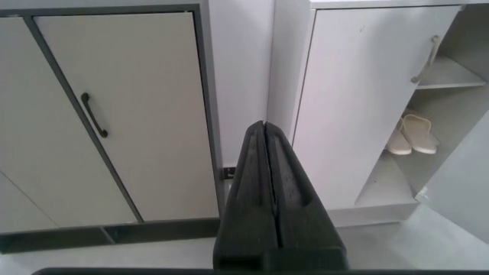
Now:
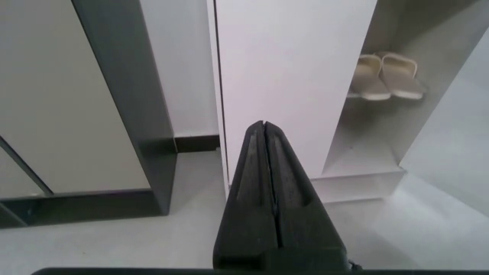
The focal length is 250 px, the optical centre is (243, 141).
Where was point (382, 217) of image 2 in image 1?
[399, 237]
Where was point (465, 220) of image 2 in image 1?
[468, 241]
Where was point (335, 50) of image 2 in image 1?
[376, 128]
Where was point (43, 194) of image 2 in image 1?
[136, 222]
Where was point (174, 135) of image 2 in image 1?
[223, 165]
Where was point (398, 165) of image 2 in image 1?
[414, 198]
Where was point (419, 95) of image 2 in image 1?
[434, 150]
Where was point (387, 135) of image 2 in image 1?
[405, 171]
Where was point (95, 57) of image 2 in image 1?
[208, 136]
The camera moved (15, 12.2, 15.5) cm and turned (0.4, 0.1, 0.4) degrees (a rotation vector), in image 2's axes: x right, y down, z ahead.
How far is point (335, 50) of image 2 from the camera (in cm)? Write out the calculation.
Match in image 1: (376, 128)
Lens distortion: small
Without the rotation = (376, 128) rotated by (-0.4, -0.1, -0.4) degrees = (375, 129)
Shift in y = 129 - 50 = 79 px
Pixels from centre = 129 - 141 = -12 px
Depth = (focal length · move down - pixels from centre · move ahead) / shift = (250 · 12.2 - (-12) · 15.5) / 79 = (3050 - (-186)) / 79 = 3236 / 79 = 41.0 cm
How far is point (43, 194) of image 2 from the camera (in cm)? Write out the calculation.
Match in image 1: (136, 222)
Lens distortion: small
Without the rotation = (136, 222) rotated by (-0.4, -0.1, -0.4) degrees = (136, 225)
Shift in x = 136 - 43 = 93 px
Pixels from centre = 136 - 243 = -107 px
Depth = (focal length · move right - pixels from centre · move ahead) / shift = (250 · 15 - (-107) · 15.5) / 93 = (3750 - (-1658.5)) / 93 = 5408.5 / 93 = 58.2 cm
